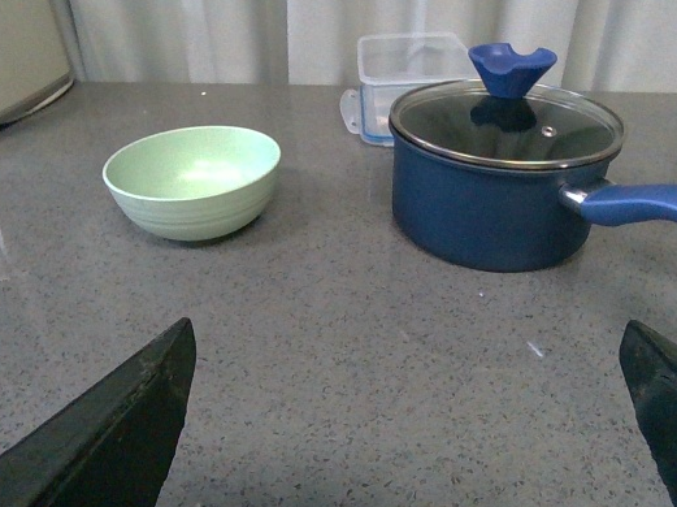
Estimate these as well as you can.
distance, fingertips to the pot at (498, 200): 10.0 inches
